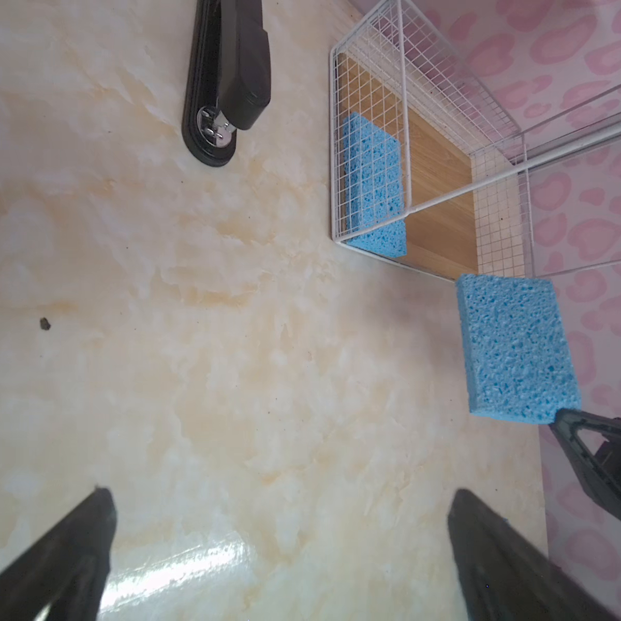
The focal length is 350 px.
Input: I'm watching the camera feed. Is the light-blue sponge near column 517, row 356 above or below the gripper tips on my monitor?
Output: above
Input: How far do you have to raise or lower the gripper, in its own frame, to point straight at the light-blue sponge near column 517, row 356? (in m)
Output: 0.068 down
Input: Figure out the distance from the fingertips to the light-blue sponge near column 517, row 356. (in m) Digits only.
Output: 0.266
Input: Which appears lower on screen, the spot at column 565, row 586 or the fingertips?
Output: the spot at column 565, row 586
